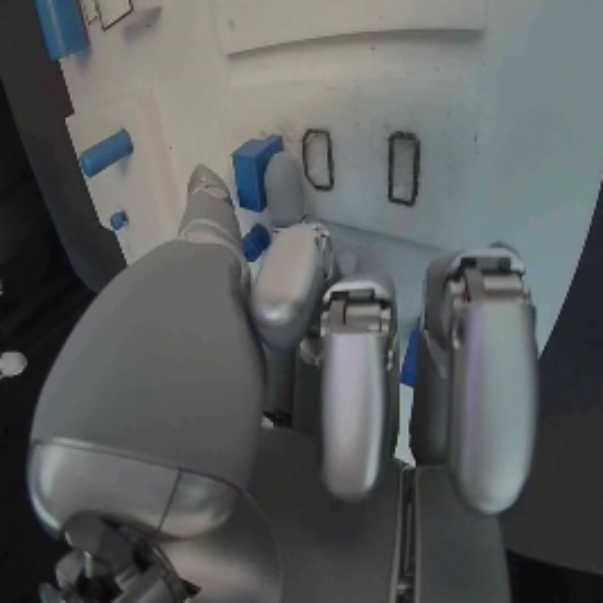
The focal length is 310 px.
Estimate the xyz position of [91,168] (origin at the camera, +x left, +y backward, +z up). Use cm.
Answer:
(13.7, -16.1, 6.8)

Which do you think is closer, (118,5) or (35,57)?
(118,5)

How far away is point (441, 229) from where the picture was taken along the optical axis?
0.120 meters

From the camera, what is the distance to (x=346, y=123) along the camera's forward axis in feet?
0.373

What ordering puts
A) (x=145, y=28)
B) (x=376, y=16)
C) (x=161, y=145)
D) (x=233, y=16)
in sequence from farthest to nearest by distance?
1. (x=161, y=145)
2. (x=145, y=28)
3. (x=233, y=16)
4. (x=376, y=16)

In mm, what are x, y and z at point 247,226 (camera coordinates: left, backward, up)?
(33, -184, 37)

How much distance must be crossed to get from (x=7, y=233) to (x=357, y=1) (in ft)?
3.852

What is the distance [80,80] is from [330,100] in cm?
23.4

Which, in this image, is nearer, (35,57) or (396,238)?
(396,238)

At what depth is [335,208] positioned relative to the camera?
139 mm

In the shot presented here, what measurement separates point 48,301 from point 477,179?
127.4cm

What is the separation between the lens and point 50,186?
361mm

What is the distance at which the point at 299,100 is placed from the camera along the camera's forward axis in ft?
0.385

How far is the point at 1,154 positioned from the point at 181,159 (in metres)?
0.950

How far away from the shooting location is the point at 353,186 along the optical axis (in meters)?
0.128

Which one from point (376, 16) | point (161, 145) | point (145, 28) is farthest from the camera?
point (161, 145)

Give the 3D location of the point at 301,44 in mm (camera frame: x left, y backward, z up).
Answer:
(-3, -110, 85)

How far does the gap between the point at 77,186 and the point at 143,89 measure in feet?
0.720

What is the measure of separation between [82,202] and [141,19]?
26.4 centimetres

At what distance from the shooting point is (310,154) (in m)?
0.129

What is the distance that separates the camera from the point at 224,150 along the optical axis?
0.156 m

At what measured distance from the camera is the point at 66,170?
0.298m
